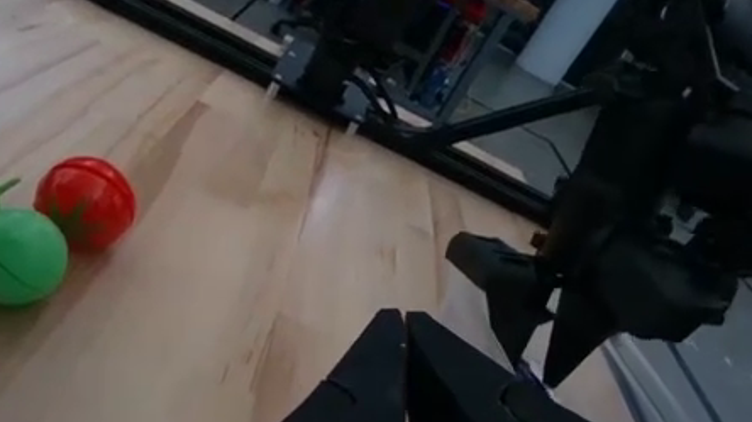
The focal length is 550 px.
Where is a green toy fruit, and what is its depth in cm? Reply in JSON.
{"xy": [14, 248], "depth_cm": 26.3}
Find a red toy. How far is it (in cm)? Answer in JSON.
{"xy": [85, 199], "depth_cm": 30.9}
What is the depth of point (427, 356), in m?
0.084
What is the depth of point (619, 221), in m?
0.326
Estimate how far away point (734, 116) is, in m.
0.288
